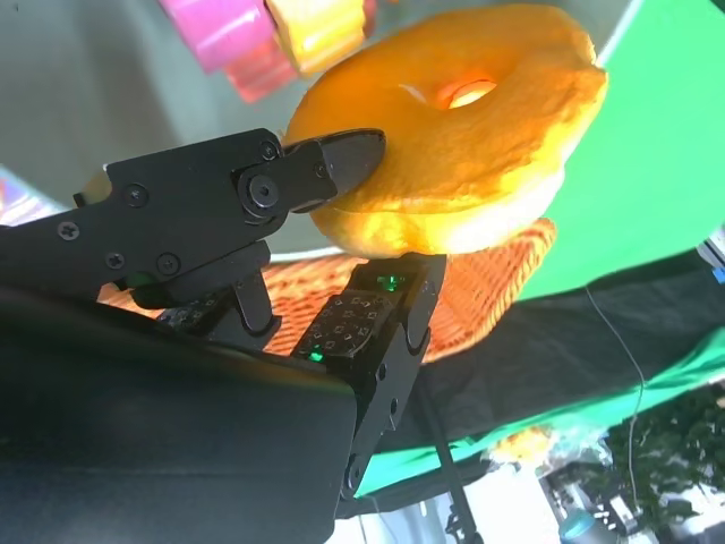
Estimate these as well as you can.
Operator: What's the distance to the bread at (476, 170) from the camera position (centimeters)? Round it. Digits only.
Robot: 13
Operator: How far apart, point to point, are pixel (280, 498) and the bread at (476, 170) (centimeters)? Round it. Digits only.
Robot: 10
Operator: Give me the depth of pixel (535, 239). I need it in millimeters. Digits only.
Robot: 266
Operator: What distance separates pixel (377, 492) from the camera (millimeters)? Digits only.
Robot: 1040
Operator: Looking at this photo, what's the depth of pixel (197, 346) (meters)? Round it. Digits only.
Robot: 0.08
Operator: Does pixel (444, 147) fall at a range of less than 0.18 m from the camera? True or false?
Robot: true
